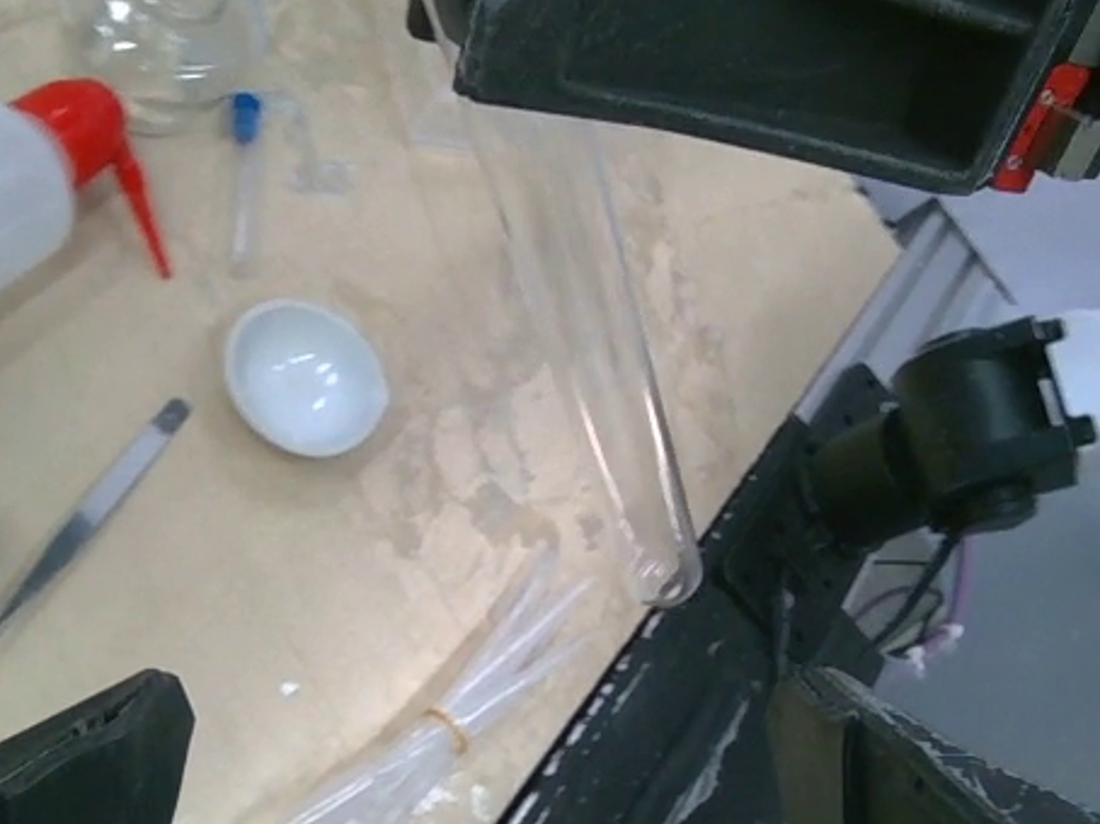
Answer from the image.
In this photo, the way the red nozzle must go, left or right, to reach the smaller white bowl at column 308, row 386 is right.
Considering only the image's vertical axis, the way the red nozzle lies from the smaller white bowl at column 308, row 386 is up.
